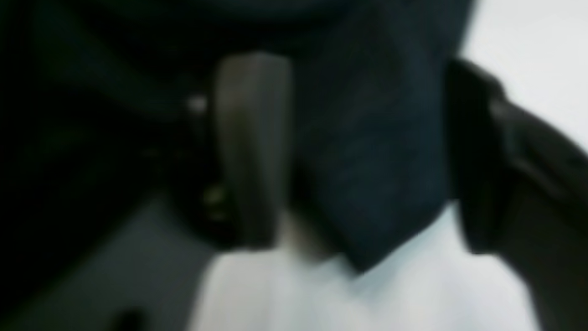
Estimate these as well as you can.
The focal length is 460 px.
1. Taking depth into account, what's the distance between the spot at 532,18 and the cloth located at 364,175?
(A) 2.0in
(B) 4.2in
B
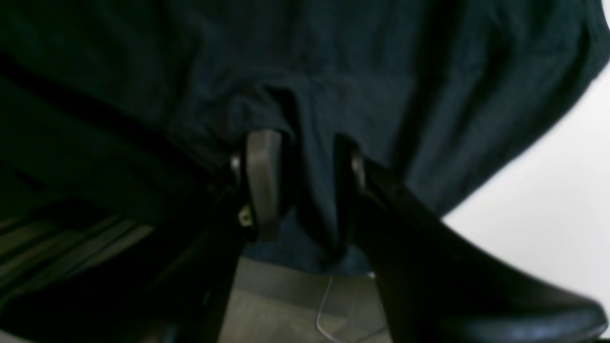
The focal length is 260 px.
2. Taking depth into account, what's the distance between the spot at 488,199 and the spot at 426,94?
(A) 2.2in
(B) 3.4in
B
